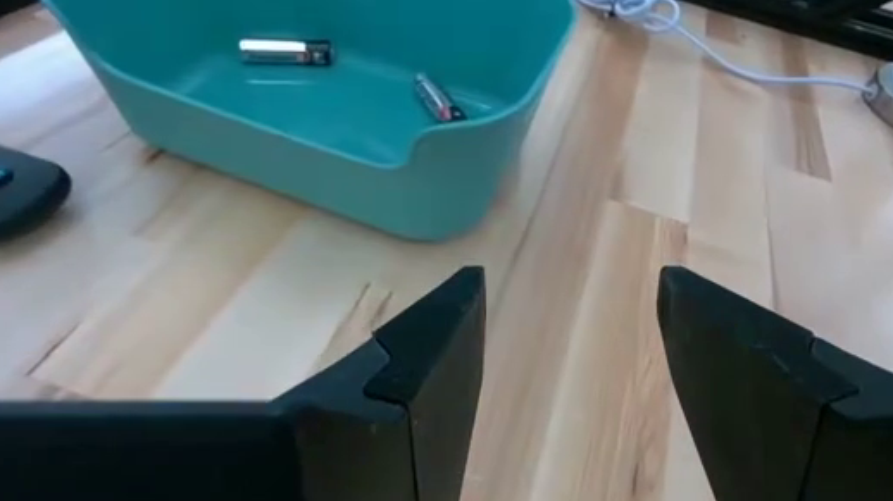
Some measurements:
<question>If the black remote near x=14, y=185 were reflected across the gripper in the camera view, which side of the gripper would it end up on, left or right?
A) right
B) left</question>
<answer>A</answer>
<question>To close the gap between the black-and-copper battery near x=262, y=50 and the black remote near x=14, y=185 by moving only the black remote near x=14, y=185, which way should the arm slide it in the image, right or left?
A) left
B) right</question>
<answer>B</answer>
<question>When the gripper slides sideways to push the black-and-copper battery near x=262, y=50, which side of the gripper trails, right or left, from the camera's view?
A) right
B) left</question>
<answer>A</answer>
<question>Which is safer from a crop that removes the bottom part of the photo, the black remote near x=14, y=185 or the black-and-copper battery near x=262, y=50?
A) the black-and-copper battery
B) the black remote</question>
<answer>A</answer>
